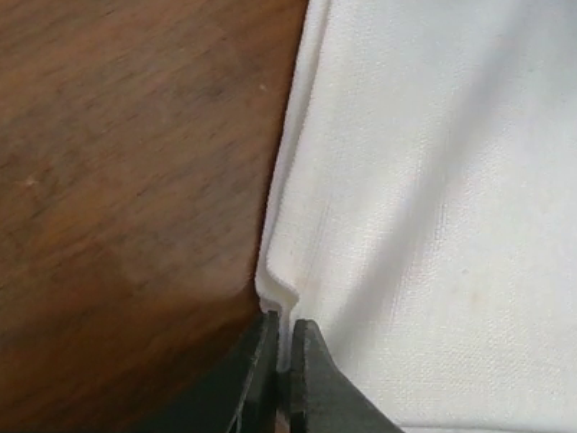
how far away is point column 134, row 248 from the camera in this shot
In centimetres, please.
14.6cm

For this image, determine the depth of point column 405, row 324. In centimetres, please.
16.8cm

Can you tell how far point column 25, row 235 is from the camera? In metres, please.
0.136m

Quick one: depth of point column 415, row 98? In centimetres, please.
17.5cm

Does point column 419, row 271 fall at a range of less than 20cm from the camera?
yep

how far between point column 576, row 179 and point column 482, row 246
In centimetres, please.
4.9cm

